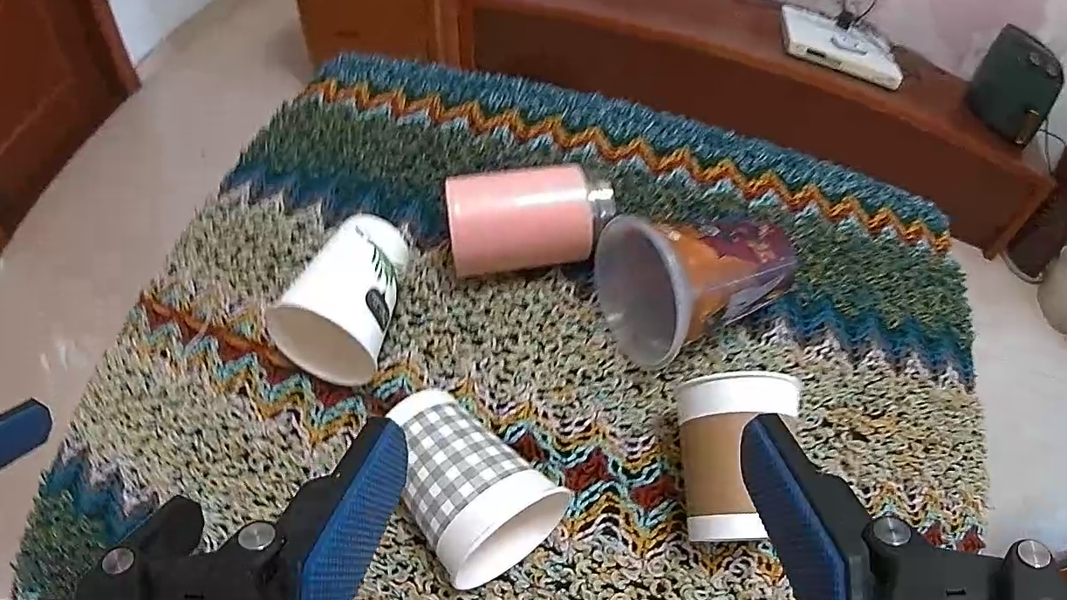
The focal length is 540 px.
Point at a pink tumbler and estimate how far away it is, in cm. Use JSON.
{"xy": [522, 217], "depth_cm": 32.7}
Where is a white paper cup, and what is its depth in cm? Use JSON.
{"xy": [328, 323], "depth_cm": 26.8}
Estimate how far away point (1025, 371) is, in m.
1.127
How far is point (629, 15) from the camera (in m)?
1.204
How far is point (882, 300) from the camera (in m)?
0.380
